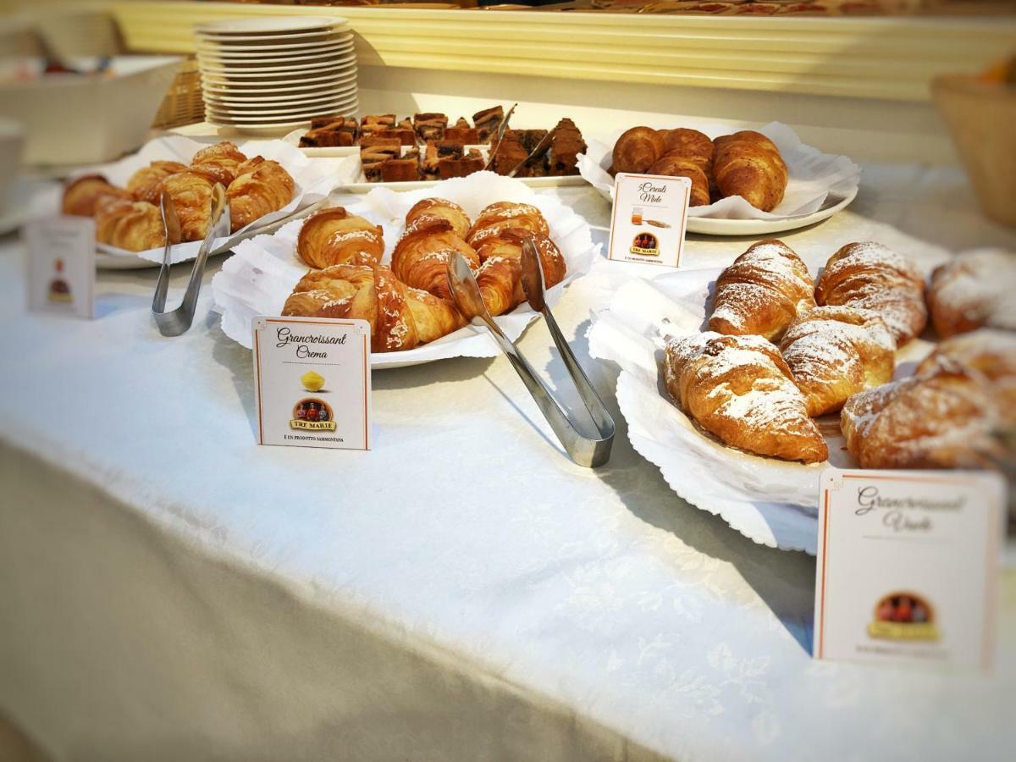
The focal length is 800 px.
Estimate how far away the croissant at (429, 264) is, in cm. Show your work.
Opposite edges: (393, 250), (450, 299)
Real size ≈ 9.1 cm
Size in pixels = sqrt((450 - 393)^2 + (299 - 250)^2) = 75 px
Depth = focal length * real size / size in pixels = 800 * 9.1 / 75 = 97.1 cm
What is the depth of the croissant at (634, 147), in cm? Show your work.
Opposite edges: (612, 150), (664, 150)
Real size ≈ 8.4 cm
Size in pixels = 664 - 612 = 52 px
Depth = focal length * real size / size in pixels = 800 * 8.4 / 52 = 129.2 cm
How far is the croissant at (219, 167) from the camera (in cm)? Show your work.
Opposite edges: (197, 151), (236, 177)
Real size ≈ 6.2 cm
Size in pixels = sqrt((236 - 197)^2 + (177 - 151)^2) = 47 px
Depth = focal length * real size / size in pixels = 800 * 6.2 / 47 = 105.5 cm
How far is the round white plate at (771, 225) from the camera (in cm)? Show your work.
Opposite edges: (687, 233), (848, 206)
Real size ≈ 24.0 cm
Size in pixels = sqrt((848 - 687)^2 + (233 - 206)^2) = 163 px
Depth = focal length * real size / size in pixels = 800 * 24.0 / 163 = 117.8 cm
